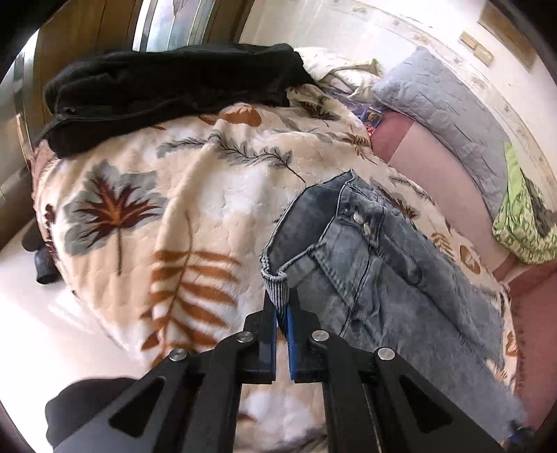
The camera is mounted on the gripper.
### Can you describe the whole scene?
A bed is draped in a cream cover printed with leaves in brown, rust and grey tones, and a dark grey-blue piece of clothing lies crumpled on it. Black fabric and other soft furnishings lie along the far side of the bed. A dark gripper extends into view from the bottom, in front of the garment.

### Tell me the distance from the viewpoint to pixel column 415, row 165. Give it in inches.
Looks like 22.0 inches.

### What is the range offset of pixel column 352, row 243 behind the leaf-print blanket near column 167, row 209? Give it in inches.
2.4 inches.

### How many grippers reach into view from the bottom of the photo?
There is one gripper.

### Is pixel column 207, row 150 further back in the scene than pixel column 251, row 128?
no

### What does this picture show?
A gripper reaches toward a crumpled dark garment lying on a bed with a leaf-patterned cover.

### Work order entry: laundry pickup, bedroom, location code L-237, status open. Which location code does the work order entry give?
Location code L-237.

